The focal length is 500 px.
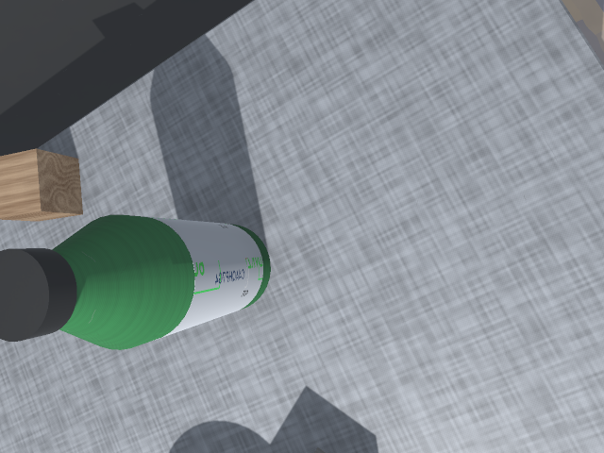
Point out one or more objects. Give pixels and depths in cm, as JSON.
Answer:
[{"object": "block", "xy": [34, 186], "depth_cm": 32.3}, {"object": "bottle", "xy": [124, 281], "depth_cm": 18.3}]

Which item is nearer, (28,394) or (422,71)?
(422,71)

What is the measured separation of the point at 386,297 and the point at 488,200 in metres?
0.080

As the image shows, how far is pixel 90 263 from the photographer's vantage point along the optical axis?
0.175 metres

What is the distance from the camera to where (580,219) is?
0.282m

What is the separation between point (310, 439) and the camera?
315 mm

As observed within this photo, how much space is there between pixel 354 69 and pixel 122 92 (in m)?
0.168

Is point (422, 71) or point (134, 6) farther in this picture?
point (134, 6)

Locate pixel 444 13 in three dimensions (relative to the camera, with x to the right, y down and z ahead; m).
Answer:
(0.084, -0.125, 0.302)

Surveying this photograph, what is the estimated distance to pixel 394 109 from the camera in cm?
30.8

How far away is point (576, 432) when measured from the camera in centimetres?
28.0

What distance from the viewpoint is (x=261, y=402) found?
1.061ft

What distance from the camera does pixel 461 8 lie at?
300 mm

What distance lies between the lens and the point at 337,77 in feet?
1.041

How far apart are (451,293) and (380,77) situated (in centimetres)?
13.6

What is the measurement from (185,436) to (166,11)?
500mm

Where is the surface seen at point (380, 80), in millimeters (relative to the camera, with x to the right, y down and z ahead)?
(48, -89, 310)
